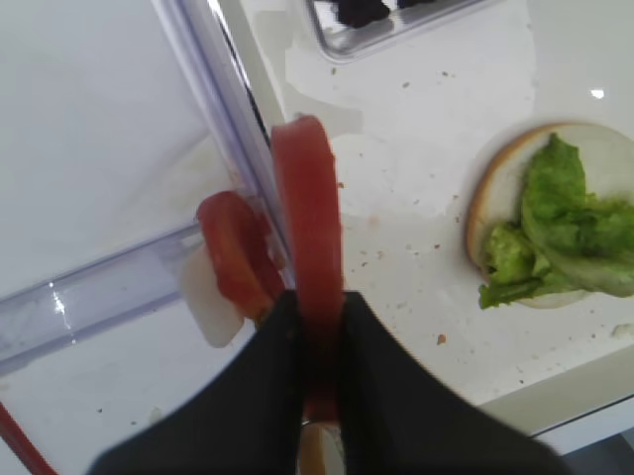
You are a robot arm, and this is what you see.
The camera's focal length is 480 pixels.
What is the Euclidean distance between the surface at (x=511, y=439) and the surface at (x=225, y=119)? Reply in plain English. The Euclidean distance from the surface at (x=511, y=439) to the surface at (x=225, y=119) measures 7in.
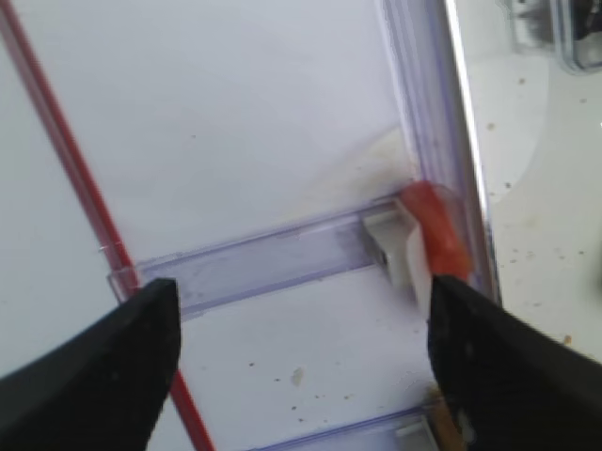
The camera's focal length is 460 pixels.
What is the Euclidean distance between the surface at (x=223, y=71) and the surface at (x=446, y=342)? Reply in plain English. The Euclidean distance from the surface at (x=223, y=71) to the surface at (x=446, y=342) measures 6in.
